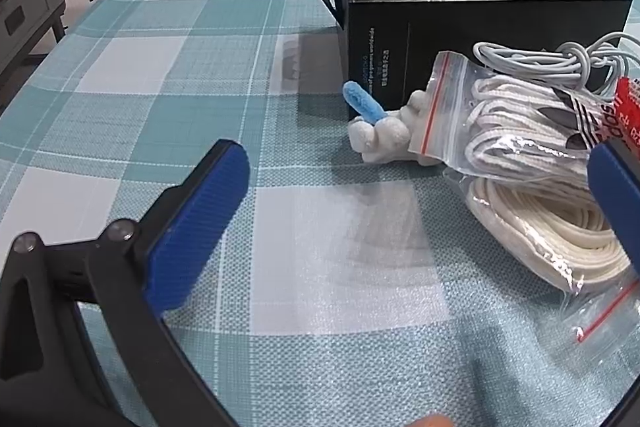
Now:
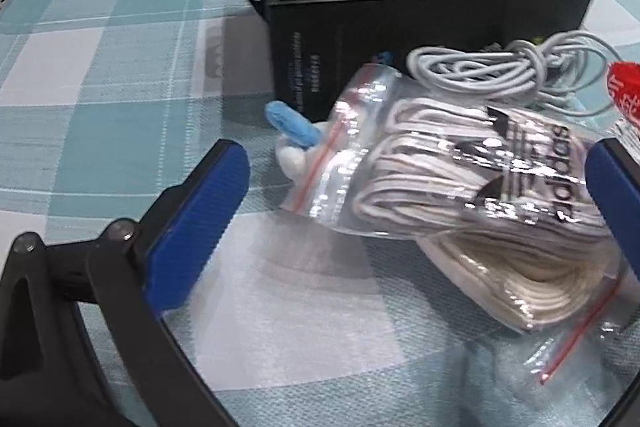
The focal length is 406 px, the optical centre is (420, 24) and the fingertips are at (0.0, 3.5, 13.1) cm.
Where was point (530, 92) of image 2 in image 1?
[577, 85]
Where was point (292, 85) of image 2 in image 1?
[365, 76]
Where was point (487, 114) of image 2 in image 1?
[553, 91]
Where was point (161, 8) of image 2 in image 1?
[239, 24]
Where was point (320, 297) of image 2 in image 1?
[375, 257]
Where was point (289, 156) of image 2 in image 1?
[360, 128]
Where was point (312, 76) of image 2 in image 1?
[382, 70]
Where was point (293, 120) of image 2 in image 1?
[366, 99]
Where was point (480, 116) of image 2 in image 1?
[548, 92]
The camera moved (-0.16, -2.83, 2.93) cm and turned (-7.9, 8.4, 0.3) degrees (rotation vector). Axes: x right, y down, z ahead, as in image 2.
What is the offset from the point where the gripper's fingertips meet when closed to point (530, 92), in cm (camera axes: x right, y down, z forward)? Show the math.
Same point in image 1: (577, 85)
Lens distortion: small
With the camera's turn undone = (577, 85) rotated by (7.9, -8.4, -0.3) degrees = (511, 26)
Parallax in y = 26 - 92 = -66 px
Pixels from centre = 26 - 24 = 2 px
Depth = (focal length * move down - pixels from centre * move ahead) / parallax = (406 * (-2.83) - 2 * 2.93) / (-66) = (-1148.98 - 5.86) / (-66) = -1154.84 / (-66) = 17.5 cm
Right of the camera: about 5.0 cm
Down from the camera: about 3.1 cm
From the fingertips = (right, down, depth) - fingertips = (5.0, 3.1, 17.5) - (0.0, 3.5, 13.1) = (5.0, -0.4, 4.4) cm
Between the fingers? no
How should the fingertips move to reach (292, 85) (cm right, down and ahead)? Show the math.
Same point in image 1: (365, 76)
Lens distortion: small
With the camera's turn undone = (365, 76) rotated by (7.9, -8.4, -0.3) degrees = (303, 21)
Parallax in y = 21 - 85 = -64 px
Pixels from centre = 21 - 24 = -3 px
Depth = (focal length * move down - pixels from centre * move ahead) / parallax = (406 * (-2.83) - (-3) * 2.93) / (-64) = (-1148.98 - (-8.79)) / (-64) = -1140.19 / (-64) = 17.8 cm
Right of the camera: about -5.9 cm
Down from the camera: about 2.8 cm
From the fingertips = (right, down, depth) - fingertips = (-5.9, 2.8, 17.8) - (0.0, 3.5, 13.1) = (-5.9, -0.7, 4.7) cm
Between the fingers? no
